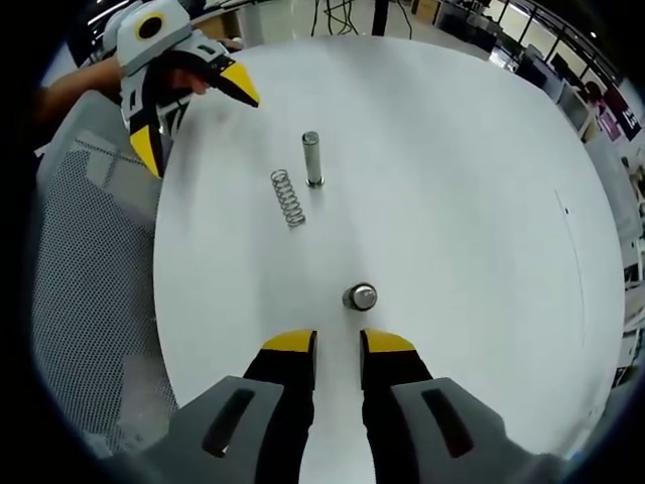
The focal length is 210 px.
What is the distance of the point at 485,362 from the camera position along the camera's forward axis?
13.5 centimetres

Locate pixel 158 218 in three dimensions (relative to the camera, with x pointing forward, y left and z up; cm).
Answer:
(18.0, 19.0, 2.3)

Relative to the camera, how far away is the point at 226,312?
0.153 meters

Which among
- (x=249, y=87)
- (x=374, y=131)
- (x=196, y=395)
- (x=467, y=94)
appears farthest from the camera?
(x=467, y=94)

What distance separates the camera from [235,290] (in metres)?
0.158

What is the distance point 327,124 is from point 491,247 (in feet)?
0.713

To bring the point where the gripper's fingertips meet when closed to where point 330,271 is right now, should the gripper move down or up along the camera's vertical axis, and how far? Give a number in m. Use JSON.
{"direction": "up", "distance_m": 0.036}

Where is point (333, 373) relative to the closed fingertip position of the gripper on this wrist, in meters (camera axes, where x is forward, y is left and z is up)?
(0.014, 0.002, -0.041)

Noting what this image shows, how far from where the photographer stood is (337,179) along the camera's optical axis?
0.189m

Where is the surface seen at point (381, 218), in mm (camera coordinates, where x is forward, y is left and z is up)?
(177, -44, 17)

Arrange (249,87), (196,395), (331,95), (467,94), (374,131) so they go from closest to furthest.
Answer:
(196,395), (249,87), (374,131), (331,95), (467,94)

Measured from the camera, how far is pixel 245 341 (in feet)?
0.479

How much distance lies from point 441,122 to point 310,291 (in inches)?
10.15

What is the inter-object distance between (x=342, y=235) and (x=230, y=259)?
96mm

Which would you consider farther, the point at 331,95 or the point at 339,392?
the point at 331,95

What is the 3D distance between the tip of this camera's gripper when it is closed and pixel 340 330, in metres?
0.026

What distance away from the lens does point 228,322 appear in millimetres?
150

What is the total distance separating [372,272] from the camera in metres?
0.163

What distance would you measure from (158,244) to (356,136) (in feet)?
0.785

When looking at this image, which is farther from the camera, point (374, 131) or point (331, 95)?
point (331, 95)

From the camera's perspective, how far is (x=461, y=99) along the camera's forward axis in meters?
0.246

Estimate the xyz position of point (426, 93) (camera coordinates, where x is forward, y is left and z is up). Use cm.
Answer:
(24.2, -14.5, 21.9)

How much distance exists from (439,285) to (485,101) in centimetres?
36.6

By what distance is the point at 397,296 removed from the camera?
15.7 centimetres

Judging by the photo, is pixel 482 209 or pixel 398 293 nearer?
pixel 398 293

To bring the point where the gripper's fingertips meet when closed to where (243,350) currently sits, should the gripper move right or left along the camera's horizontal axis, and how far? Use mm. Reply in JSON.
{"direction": "left", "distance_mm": 73}

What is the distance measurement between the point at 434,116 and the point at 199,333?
1.176 feet
